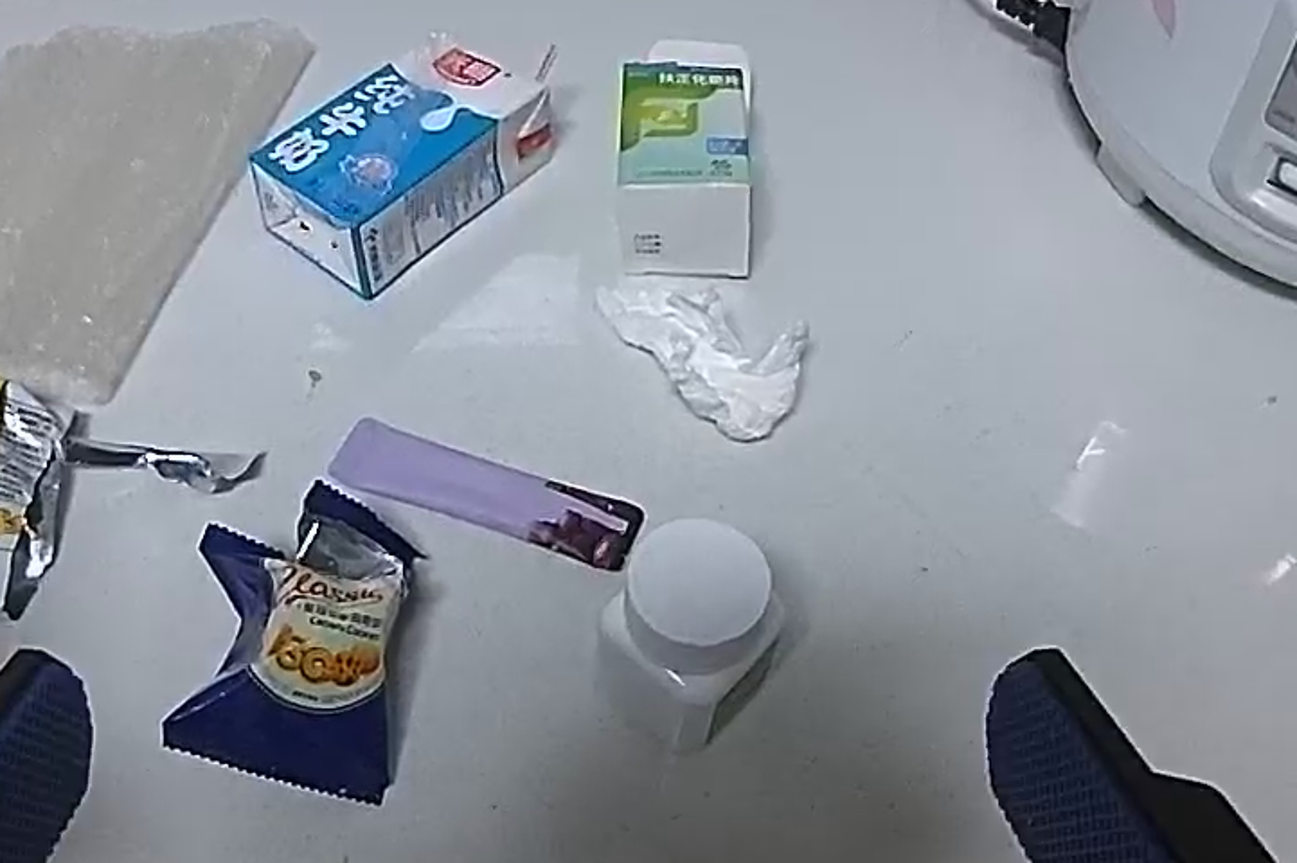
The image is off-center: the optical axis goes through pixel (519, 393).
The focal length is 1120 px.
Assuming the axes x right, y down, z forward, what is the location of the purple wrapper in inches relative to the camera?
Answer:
(-0.9, 1.6, 14.4)
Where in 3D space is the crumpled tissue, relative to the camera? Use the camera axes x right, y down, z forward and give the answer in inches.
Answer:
(2.3, -0.2, 15.3)
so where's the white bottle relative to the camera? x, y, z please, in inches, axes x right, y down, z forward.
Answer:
(1.4, 2.5, 10.4)
